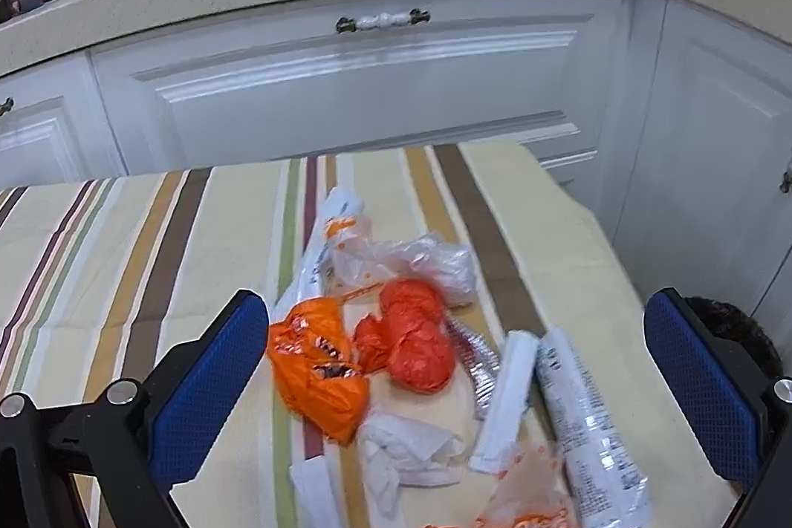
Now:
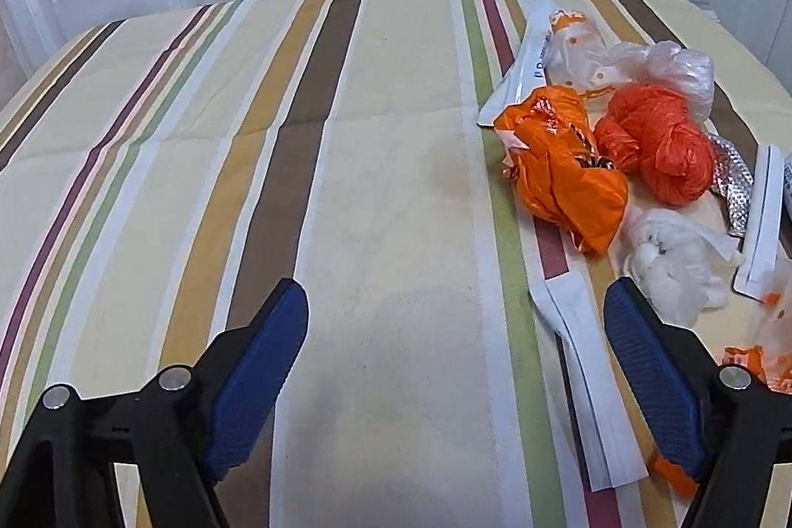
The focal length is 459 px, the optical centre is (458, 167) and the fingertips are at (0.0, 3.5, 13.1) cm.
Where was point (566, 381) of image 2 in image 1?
out of view
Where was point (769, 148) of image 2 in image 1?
[515, 336]
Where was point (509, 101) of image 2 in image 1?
[285, 310]
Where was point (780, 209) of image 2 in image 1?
[526, 390]
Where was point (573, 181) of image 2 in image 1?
[304, 395]
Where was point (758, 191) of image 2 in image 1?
[501, 378]
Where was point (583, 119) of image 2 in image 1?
[339, 326]
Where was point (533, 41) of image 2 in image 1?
[313, 245]
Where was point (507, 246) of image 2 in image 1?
[280, 430]
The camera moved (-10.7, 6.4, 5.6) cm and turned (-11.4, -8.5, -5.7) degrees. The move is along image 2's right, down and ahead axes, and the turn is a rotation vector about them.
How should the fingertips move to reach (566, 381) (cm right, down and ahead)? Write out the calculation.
In image 1: out of view, so can't triangulate
Depth ~ 16.5 cm
Right of the camera ~ 4.3 cm
Down from the camera ~ 8.5 cm
Offset = (right, down, depth) - fingertips = (4.3, 8.5, 16.5) - (0.0, 3.5, 13.1) = (4.3, 5.0, 3.4) cm
Between the fingers? no
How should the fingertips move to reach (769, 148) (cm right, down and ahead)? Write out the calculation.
In image 1: (515, 336)
Lens distortion: too large to triangulate
Depth ~ 21.7 cm
Right of the camera ~ 17.6 cm
Down from the camera ~ -1.0 cm
Offset = (right, down, depth) - fingertips = (17.6, -1.0, 21.7) - (0.0, 3.5, 13.1) = (17.6, -4.5, 8.6) cm
Between the fingers? no
